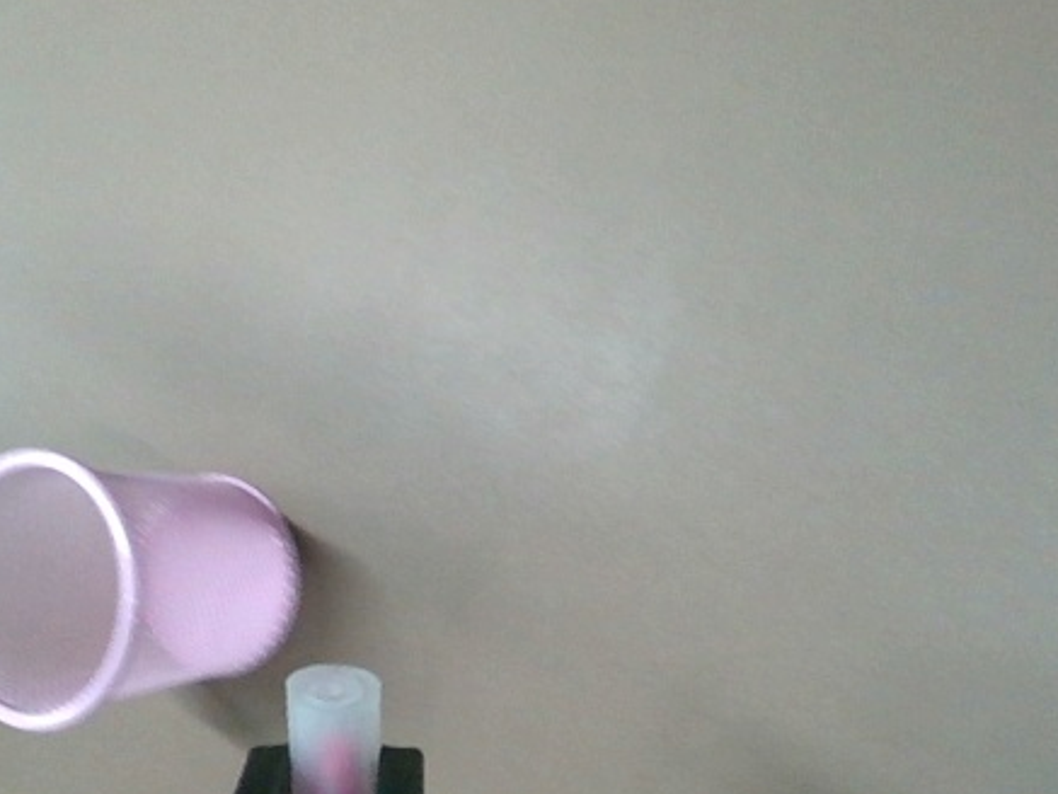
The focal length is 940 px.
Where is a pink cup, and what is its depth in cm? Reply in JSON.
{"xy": [90, 587], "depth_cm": 38.0}
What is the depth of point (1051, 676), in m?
0.26
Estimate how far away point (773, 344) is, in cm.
29.4
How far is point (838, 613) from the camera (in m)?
0.28
